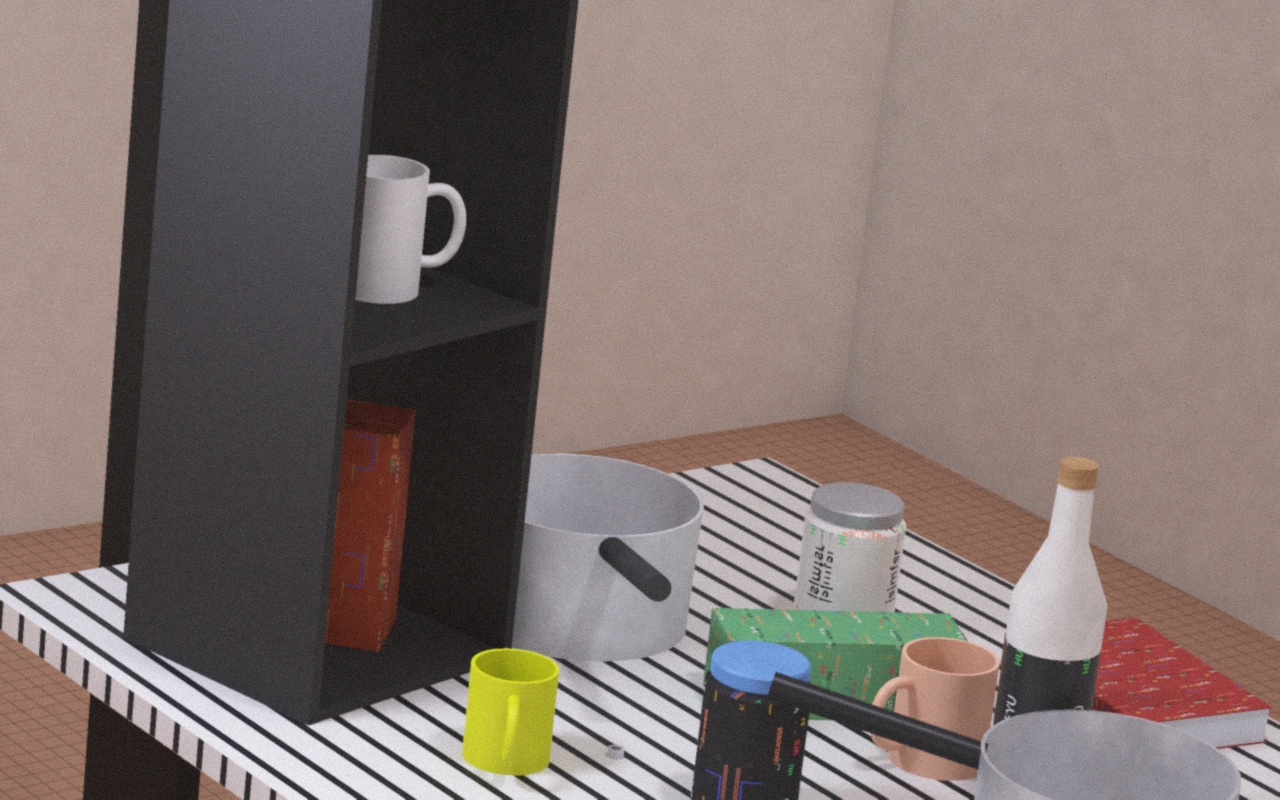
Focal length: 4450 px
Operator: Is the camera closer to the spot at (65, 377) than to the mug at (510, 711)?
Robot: No
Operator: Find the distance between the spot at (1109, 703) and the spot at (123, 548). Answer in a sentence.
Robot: The distance of the spot at (1109, 703) from the spot at (123, 548) is about 1.72m.
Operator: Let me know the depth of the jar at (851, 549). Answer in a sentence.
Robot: The distance between the lens and the jar at (851, 549) is 3.82m.
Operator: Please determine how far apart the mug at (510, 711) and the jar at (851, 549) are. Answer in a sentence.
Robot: The vector from the mug at (510, 711) to the jar at (851, 549) has a length of 0.45m.
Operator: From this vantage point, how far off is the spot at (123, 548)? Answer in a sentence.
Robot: Looking through the camera, the spot at (123, 548) is about 5.13m away.
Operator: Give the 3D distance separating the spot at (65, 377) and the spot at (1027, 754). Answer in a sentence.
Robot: Measured point to point, the spot at (65, 377) and the spot at (1027, 754) are 3.17m apart.
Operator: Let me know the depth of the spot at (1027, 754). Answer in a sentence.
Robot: Measured from the camera, the spot at (1027, 754) is 3.48m away.
